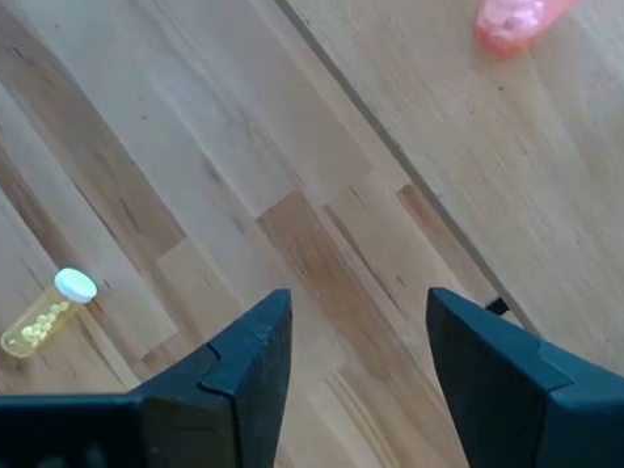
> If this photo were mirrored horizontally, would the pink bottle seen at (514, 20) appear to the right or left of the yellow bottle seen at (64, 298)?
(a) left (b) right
(a)
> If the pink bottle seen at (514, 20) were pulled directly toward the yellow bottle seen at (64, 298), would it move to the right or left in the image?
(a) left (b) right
(a)
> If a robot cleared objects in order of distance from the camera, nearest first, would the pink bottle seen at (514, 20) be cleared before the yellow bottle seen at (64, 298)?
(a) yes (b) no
(a)
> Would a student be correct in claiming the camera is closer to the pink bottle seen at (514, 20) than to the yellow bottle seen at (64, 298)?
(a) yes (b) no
(a)
